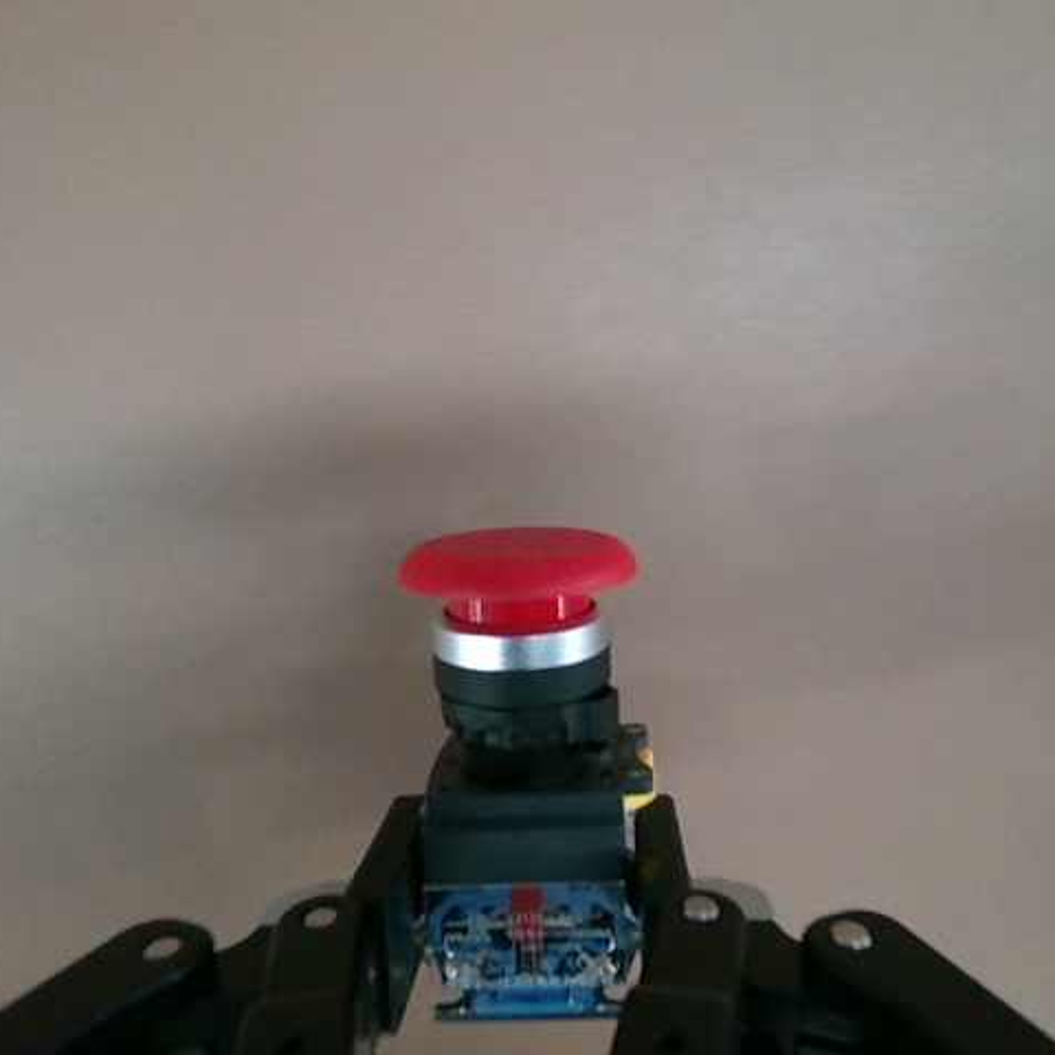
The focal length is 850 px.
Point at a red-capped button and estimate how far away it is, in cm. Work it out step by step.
Location: (506, 581)
Edges: (401, 581), (625, 581)
Apparent span = 625 - 401 = 224 px
True span ≈ 3.6 cm
Distance from the camera = focal length × true span / apparent span = 850 × 3.6 / 224 = 13.7 cm
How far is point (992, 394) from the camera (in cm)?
24.4
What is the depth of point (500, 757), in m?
0.137
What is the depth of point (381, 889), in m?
0.125
